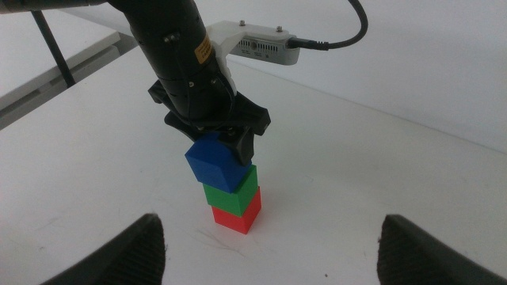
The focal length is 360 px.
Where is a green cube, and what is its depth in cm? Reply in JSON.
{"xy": [233, 202], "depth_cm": 44.6}
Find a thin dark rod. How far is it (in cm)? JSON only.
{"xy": [44, 26], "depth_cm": 70.9}
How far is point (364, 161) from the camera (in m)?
0.586
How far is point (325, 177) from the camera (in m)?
0.565
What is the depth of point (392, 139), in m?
0.617
